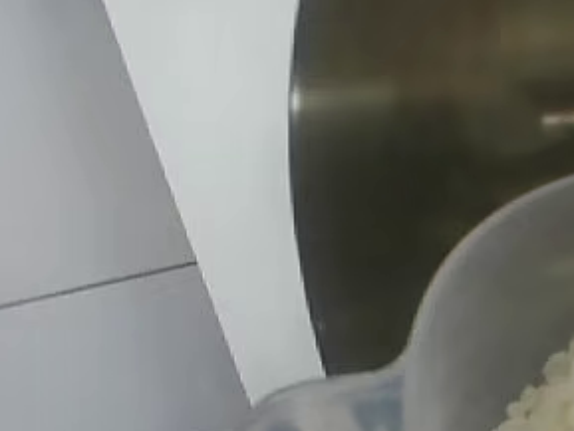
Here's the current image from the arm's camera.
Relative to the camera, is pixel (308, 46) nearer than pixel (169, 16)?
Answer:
Yes.
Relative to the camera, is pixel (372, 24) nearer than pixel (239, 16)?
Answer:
Yes.
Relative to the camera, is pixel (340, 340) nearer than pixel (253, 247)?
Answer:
Yes.
